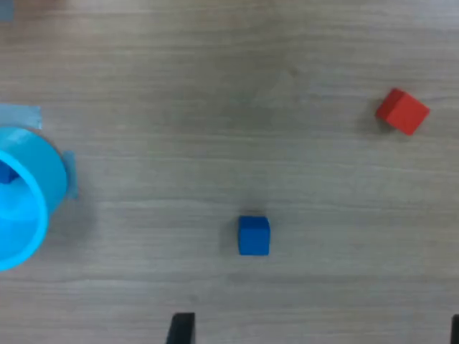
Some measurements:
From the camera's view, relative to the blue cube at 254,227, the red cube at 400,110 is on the right.
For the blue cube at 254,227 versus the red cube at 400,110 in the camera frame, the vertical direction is down.
